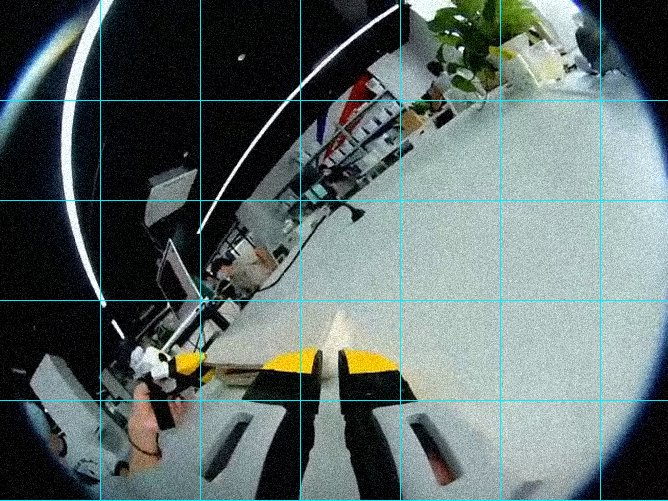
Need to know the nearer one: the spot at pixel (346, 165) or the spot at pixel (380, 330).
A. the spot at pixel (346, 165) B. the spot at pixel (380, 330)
B. the spot at pixel (380, 330)
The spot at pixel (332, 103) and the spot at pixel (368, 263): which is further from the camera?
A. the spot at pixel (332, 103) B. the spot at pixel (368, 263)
A. the spot at pixel (332, 103)
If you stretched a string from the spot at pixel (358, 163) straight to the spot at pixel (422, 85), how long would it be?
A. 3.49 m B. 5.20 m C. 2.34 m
C. 2.34 m
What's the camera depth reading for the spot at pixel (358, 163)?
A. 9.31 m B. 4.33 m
B. 4.33 m
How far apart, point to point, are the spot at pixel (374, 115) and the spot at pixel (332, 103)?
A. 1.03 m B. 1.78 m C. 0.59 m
A. 1.03 m
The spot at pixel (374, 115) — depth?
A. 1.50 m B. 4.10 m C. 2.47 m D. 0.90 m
B. 4.10 m
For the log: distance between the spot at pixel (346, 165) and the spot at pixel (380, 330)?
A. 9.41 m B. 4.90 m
B. 4.90 m
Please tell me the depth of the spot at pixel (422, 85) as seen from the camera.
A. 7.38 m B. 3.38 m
B. 3.38 m
